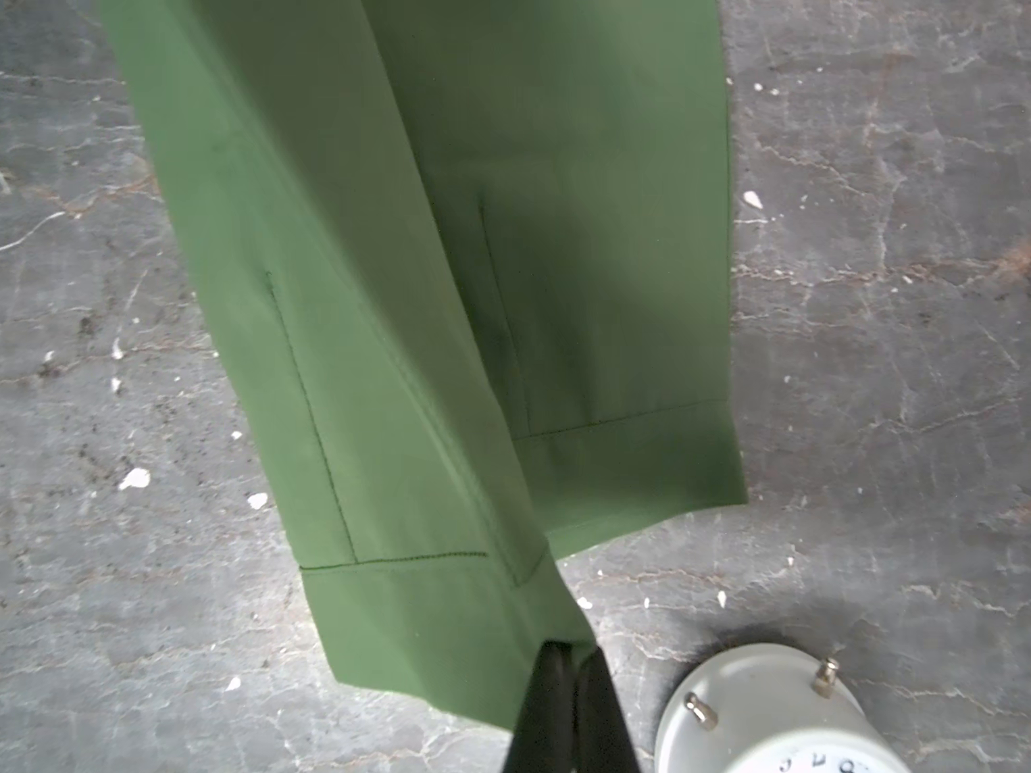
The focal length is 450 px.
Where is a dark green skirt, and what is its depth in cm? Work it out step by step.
Position in the image: (443, 178)
Opposite edges: (225, 367), (727, 342)
Apparent span = sqrt((727 - 225)^2 + (367 - 342)^2) = 503 px
Actual span ≈ 20.6 cm
Depth = focal length * actual span / apparent span = 450 * 20.6 / 503 = 18.4 cm
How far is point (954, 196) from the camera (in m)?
0.200
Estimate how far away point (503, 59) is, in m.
0.191
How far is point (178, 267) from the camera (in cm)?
19.3
